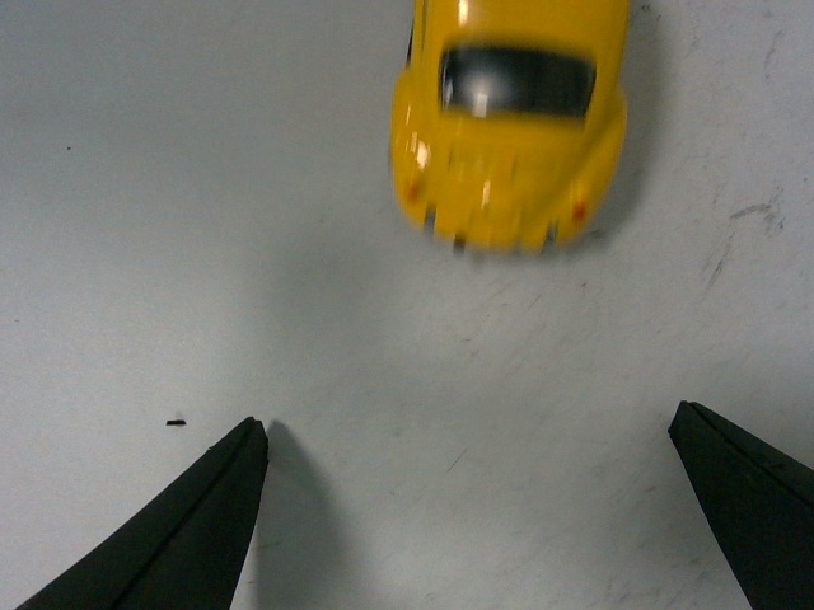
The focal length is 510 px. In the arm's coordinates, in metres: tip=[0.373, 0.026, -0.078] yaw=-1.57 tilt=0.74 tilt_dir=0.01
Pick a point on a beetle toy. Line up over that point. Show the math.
Beetle toy: at (511, 121)
Going straight down, the gripper lands at: (445, 424)
Offset right in the picture: about 0.009 m
Offset up in the picture: about 0.051 m
Picture right, in the arm's axes = (cos(yaw), sin(yaw)) = (cos(-1.57), sin(-1.57)) = (0.001, -1.000)
Picture up, in the arm's axes = (-sin(yaw), cos(yaw)) = (1.000, 0.001)
Move = offset right * picture right + offset up * picture up = 0.009 * (0.001, -1.000) + 0.051 * (1.000, 0.001) = (0.051, -0.009) m
New position = tip + move = (0.373, 0.026) + (0.051, -0.009) = (0.424, 0.017) m
Length of the move = sqrt(0.051^2 + (-0.009)^2) = 0.052 m
Lined up already (within 0.02 m)? 0.052 >= 0.02, so no
